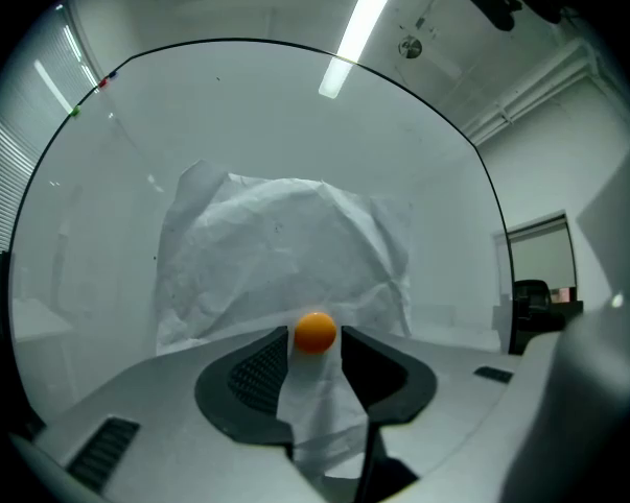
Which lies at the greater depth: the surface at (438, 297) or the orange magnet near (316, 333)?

the surface at (438, 297)

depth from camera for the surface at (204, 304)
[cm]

9.0 cm

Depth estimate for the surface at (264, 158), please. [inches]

4.9 in

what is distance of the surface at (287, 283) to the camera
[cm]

10.8 cm

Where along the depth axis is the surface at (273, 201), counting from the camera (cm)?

11.2 cm

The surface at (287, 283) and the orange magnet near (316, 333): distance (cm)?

4.0 cm

